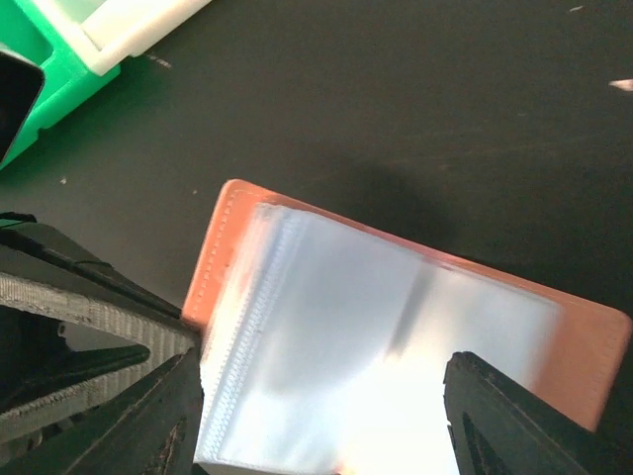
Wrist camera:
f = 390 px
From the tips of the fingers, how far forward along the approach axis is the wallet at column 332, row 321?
0.036 m forward.
